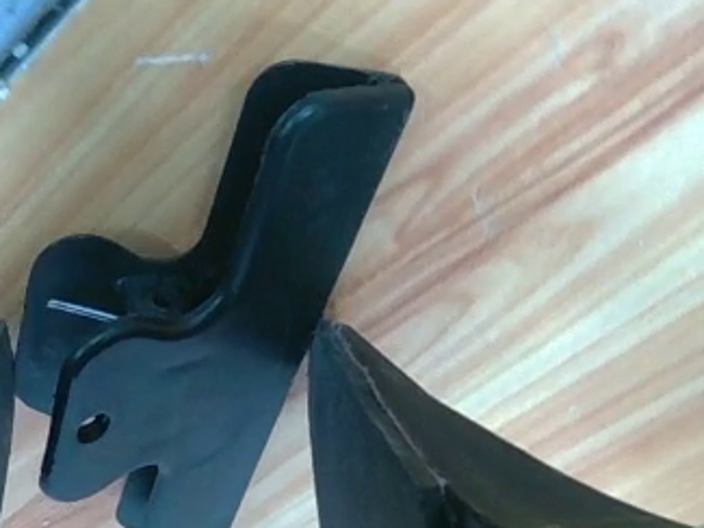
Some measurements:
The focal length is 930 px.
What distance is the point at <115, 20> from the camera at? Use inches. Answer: 4.6 in.
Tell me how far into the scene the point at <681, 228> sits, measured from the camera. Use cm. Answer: 14.8 cm.
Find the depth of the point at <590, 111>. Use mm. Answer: 133 mm.
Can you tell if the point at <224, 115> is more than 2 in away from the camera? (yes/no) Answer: Yes.
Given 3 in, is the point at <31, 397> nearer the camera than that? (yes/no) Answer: No.
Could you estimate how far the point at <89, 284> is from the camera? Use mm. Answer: 135 mm.
